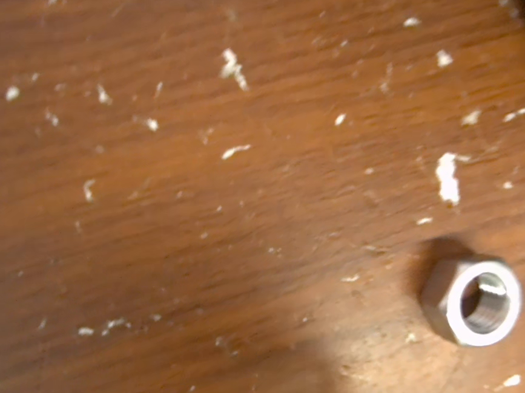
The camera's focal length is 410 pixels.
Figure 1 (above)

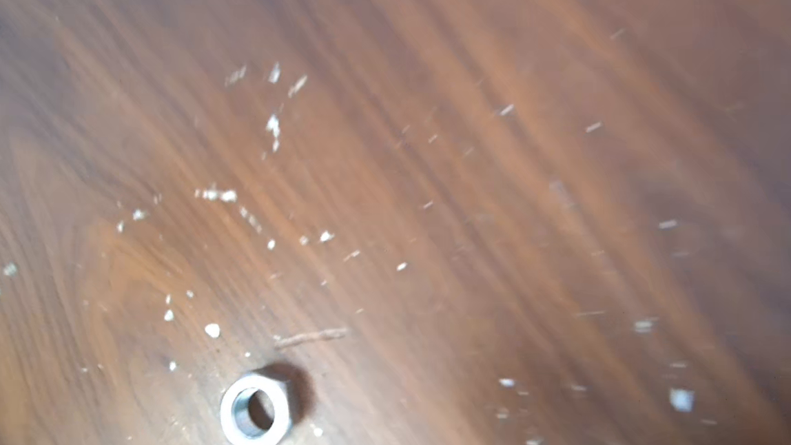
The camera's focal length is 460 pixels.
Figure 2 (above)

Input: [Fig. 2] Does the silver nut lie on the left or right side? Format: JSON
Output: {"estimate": "left"}
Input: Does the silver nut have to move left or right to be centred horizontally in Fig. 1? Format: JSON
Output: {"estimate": "left"}
